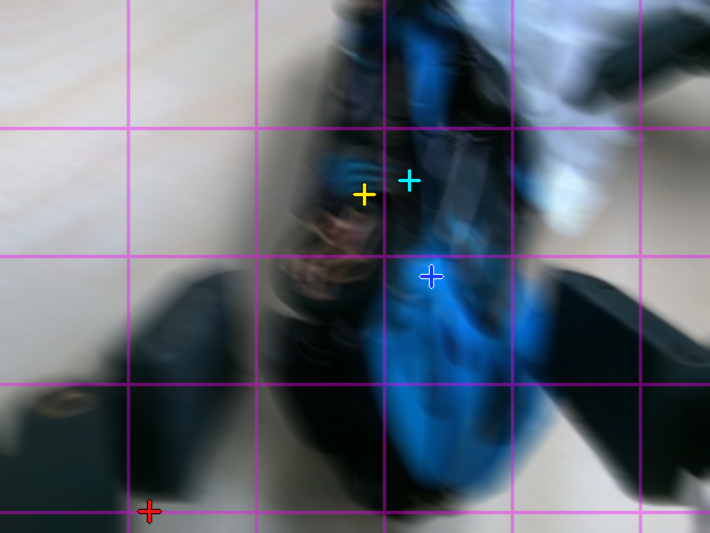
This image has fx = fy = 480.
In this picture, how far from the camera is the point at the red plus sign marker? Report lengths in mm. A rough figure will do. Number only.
79
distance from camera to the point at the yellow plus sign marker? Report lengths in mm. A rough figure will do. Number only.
78
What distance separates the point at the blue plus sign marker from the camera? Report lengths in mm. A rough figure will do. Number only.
71
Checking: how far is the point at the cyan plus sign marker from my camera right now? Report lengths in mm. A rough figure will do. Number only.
78
